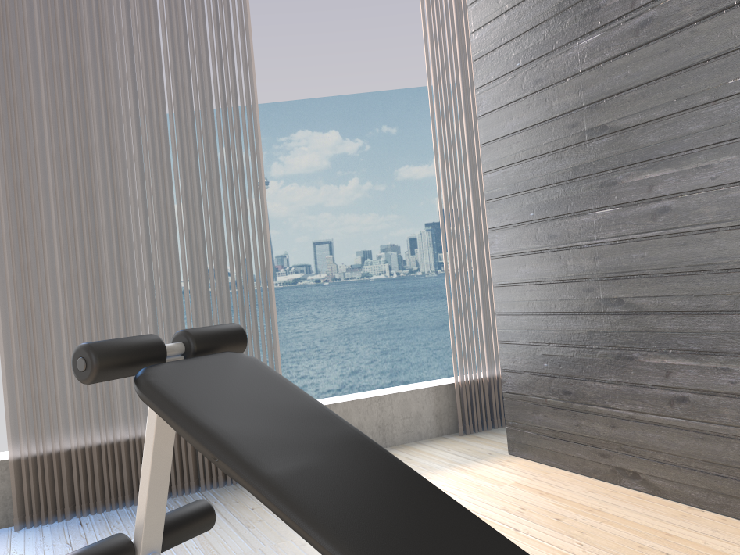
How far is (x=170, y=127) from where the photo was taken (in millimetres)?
2959

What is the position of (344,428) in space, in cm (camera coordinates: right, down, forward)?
(-5, 31, 144)

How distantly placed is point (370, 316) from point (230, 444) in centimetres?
3119

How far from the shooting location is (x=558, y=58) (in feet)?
8.67

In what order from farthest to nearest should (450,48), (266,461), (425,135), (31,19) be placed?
(425,135)
(450,48)
(31,19)
(266,461)

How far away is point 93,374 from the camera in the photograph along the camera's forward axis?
1.34m

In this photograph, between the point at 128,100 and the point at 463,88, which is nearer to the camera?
the point at 128,100

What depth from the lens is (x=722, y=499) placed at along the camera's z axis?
215 cm

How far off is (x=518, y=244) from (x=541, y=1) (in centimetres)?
96

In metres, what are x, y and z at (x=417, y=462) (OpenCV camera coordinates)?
(0.21, 0.83, 3.11)

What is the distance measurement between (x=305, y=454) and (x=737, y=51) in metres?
1.69

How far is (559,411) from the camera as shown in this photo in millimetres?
2782

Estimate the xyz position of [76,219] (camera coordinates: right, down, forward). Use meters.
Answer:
(-1.18, -0.23, 2.78)

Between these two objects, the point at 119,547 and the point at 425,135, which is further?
the point at 425,135

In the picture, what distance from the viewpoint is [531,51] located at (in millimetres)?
2770

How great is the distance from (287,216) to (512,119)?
1187 inches

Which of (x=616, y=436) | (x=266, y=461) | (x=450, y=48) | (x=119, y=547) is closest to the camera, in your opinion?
(x=266, y=461)

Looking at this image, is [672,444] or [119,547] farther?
[672,444]

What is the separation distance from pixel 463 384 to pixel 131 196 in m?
1.85

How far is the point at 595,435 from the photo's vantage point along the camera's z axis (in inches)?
103

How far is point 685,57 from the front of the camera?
2.15 m

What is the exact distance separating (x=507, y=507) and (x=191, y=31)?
2332mm

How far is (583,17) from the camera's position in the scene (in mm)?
2514
